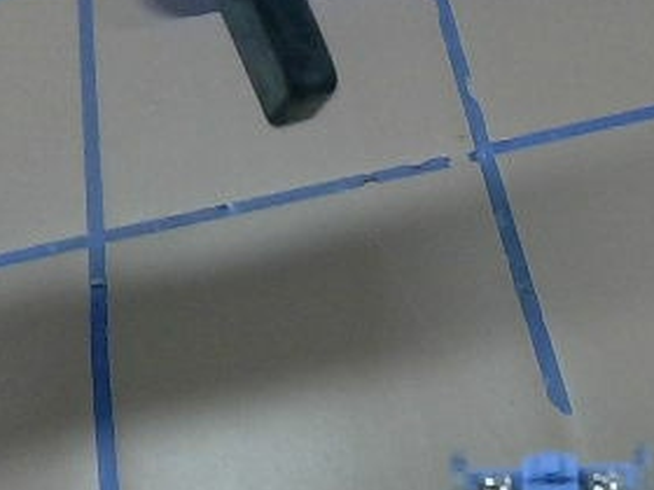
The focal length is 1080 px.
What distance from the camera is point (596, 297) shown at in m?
0.58

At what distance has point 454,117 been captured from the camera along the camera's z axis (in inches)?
26.68

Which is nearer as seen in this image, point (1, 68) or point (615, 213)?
point (615, 213)

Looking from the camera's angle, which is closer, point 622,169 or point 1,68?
point 622,169

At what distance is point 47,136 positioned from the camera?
737mm

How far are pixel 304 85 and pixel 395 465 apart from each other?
40.3cm

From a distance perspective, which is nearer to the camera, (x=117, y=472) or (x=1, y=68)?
(x=117, y=472)

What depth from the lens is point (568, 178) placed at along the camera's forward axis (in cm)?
63.3

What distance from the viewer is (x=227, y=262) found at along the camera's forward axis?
0.65 m

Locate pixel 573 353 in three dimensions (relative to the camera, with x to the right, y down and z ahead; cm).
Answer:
(13.1, 5.7, 56.5)

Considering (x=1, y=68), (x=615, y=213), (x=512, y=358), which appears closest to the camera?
(x=512, y=358)

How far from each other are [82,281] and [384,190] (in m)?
0.18

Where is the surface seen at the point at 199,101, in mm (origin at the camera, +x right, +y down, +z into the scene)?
(-80, -91, 728)

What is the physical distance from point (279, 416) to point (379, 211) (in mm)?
142

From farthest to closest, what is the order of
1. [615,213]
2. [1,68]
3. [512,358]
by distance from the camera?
1. [1,68]
2. [615,213]
3. [512,358]

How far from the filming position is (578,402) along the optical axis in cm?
54.8

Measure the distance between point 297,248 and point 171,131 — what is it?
0.430 feet

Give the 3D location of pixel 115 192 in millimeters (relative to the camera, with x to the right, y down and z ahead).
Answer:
(-128, -31, 697)

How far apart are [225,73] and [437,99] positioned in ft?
0.47

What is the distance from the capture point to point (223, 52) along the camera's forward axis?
2.462 feet

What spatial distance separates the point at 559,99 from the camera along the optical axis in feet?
2.20

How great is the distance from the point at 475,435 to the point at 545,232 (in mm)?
134

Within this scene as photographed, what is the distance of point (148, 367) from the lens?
2.024 feet
